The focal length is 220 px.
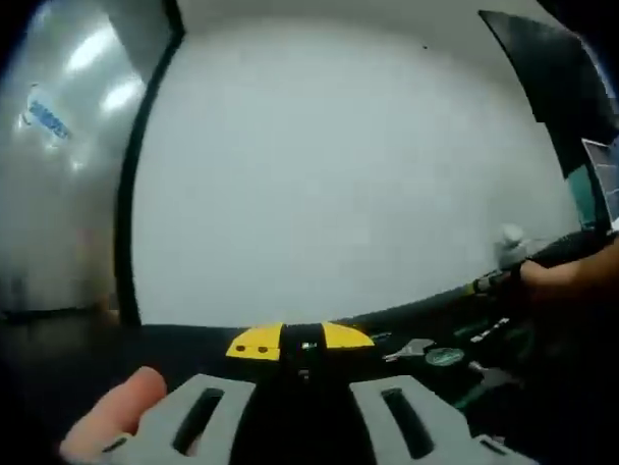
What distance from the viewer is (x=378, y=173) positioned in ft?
2.321

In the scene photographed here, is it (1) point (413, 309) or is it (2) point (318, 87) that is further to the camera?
(2) point (318, 87)

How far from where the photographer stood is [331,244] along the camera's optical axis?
65.0cm

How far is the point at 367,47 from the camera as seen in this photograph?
0.826 meters

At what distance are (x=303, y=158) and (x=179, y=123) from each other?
50.3 cm

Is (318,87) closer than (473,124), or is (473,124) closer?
(318,87)

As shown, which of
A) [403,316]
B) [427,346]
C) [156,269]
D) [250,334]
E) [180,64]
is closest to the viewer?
[250,334]

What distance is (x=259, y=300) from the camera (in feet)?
1.964

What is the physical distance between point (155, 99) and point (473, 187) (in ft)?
4.931

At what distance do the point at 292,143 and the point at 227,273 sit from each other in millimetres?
465

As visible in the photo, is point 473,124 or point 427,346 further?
point 473,124

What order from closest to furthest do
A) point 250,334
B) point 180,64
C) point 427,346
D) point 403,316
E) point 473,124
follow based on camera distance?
1. point 250,334
2. point 427,346
3. point 403,316
4. point 180,64
5. point 473,124

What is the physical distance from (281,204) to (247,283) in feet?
0.842

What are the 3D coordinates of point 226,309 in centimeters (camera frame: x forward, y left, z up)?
(58.1, 24.6, -22.9)

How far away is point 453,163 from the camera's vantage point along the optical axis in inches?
30.65

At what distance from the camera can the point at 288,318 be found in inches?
23.69

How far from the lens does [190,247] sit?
0.590 metres

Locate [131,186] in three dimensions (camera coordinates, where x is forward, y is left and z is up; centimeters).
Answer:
(57.9, 64.9, 16.6)

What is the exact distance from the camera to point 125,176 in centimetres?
56.2

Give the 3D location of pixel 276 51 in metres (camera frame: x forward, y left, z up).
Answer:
(0.739, 0.154, 0.841)

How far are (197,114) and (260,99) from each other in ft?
0.817

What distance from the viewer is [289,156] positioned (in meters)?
0.671

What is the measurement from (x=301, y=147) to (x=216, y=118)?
1.113 ft
